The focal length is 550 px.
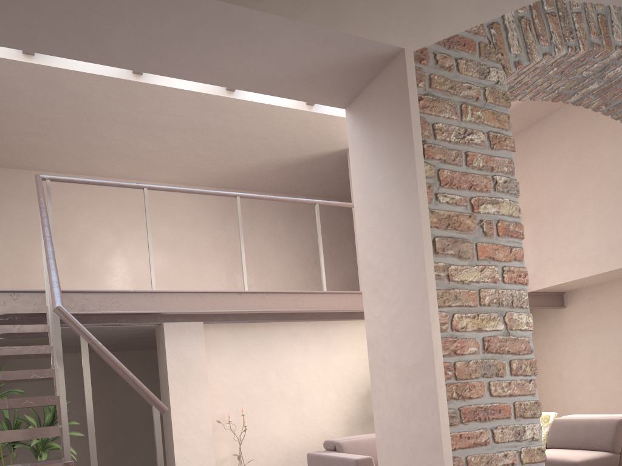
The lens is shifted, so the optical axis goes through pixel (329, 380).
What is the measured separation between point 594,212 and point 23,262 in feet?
22.2

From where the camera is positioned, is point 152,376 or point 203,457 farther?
point 152,376

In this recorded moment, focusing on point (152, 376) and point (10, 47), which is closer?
point (10, 47)

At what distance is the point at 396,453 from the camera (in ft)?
6.32

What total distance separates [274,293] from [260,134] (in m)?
2.24

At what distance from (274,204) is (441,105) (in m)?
6.86

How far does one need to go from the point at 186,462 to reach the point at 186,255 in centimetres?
338

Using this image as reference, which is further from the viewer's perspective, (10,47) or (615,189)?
(615,189)

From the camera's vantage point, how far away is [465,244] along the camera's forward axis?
70.8 inches

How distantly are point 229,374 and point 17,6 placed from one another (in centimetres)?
464

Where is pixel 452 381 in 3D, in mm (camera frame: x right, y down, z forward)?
(389, 4, 1747)

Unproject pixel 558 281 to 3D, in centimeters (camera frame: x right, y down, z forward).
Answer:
(277, -120, 668)

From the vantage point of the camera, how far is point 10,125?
5739 mm

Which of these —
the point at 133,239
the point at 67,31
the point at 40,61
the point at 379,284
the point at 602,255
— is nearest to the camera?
the point at 67,31

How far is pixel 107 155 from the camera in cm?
661

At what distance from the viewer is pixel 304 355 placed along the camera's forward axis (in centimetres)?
638

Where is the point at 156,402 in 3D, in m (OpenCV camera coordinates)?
(-0.88, 0.11, 2.78)

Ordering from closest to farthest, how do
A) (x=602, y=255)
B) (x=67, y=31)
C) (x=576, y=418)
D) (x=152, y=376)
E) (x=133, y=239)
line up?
(x=67, y=31) → (x=576, y=418) → (x=602, y=255) → (x=133, y=239) → (x=152, y=376)

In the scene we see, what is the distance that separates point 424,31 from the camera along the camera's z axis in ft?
5.81

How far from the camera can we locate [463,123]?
6.02ft

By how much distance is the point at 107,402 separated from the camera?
300 inches

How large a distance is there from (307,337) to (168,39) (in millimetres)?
4853

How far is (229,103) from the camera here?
5.70 m
